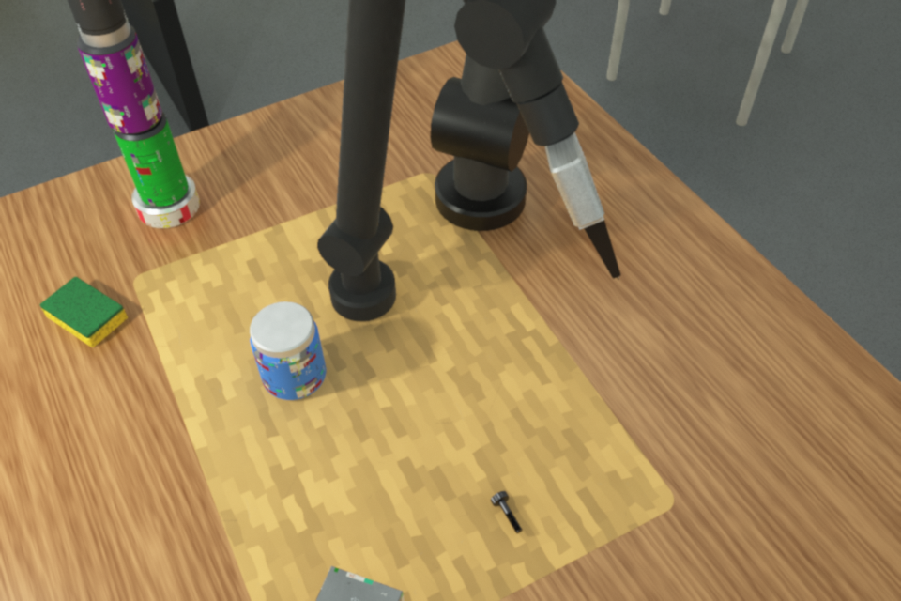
Relative to the camera, the spot at pixel (651, 157) sits at a depth of 125.7 centimetres.
The depth at the sponge at (83, 311) is 105.0 centimetres.
Out of the spot at pixel (62, 15) and the jar at (287, 350), closest to the camera is the jar at (287, 350).
The camera sees the bolt at (501, 502) at a depth of 89.9 centimetres.
